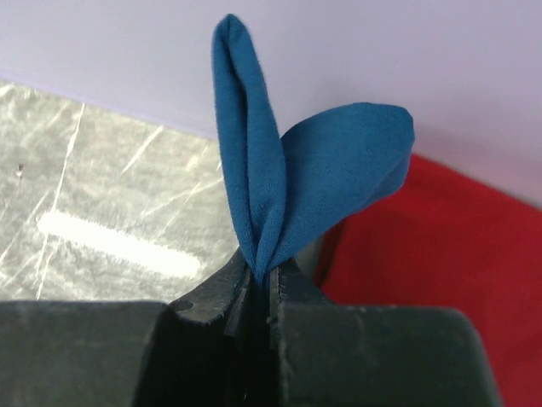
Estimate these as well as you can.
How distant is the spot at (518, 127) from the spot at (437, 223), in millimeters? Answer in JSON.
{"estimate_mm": 93}
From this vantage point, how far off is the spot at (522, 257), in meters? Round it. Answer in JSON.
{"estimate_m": 0.29}
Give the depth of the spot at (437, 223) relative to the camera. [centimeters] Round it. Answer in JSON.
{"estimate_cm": 28}
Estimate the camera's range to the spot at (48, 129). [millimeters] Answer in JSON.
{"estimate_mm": 366}
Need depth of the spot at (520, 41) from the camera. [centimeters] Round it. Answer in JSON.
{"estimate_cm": 21}
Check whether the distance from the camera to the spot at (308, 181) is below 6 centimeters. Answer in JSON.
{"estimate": false}
